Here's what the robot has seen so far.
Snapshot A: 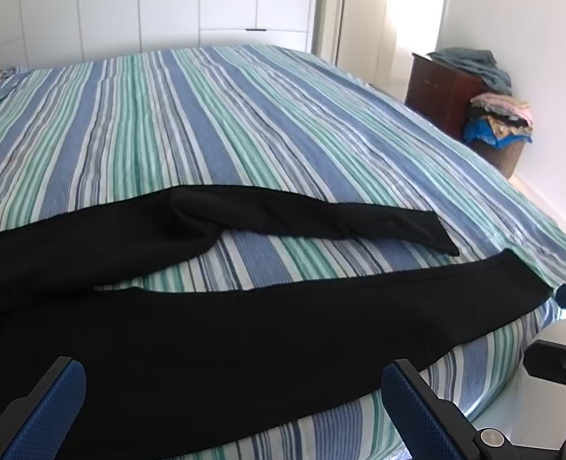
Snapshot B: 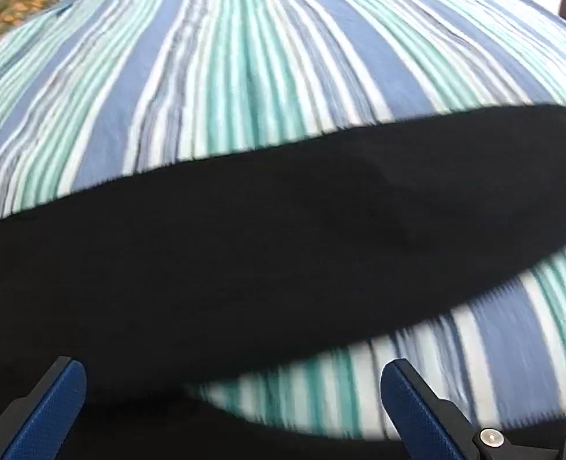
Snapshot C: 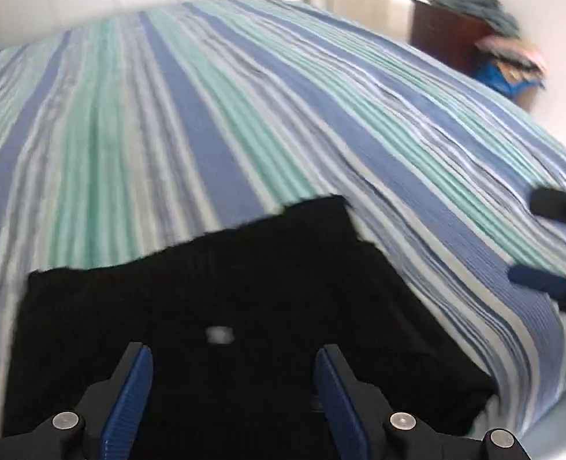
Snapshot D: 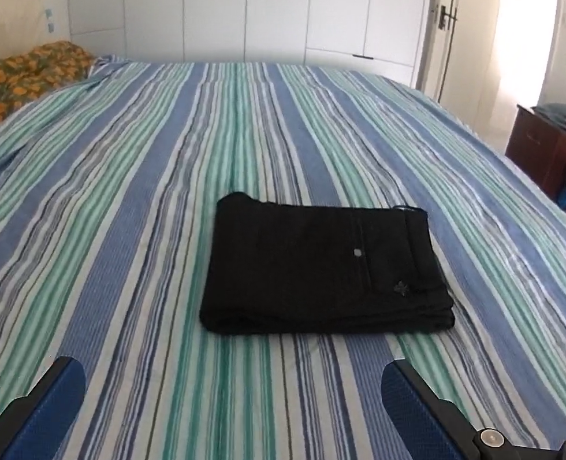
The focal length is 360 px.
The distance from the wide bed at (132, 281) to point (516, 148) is 88.5 inches.
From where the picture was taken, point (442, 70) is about 97.3 inches away.
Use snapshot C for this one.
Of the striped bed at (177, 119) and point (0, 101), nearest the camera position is the striped bed at (177, 119).
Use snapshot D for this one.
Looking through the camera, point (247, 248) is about 17.8 inches away.
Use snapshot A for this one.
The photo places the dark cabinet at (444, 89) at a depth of 74.2 inches.
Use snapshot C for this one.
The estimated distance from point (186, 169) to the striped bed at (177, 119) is 6.1 inches.
